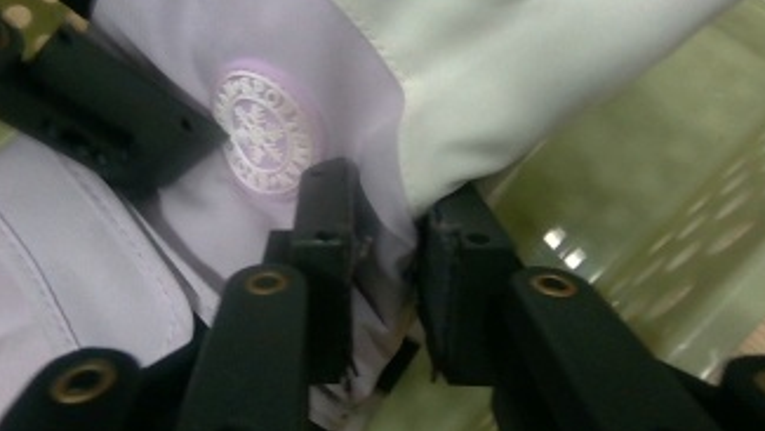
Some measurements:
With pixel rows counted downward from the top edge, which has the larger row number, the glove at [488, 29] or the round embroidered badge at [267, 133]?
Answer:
the round embroidered badge
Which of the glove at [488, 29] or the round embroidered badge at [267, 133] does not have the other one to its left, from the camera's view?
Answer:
the round embroidered badge
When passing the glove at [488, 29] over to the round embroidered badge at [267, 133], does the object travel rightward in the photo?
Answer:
no
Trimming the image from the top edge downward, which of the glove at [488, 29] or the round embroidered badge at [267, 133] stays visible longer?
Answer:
the round embroidered badge
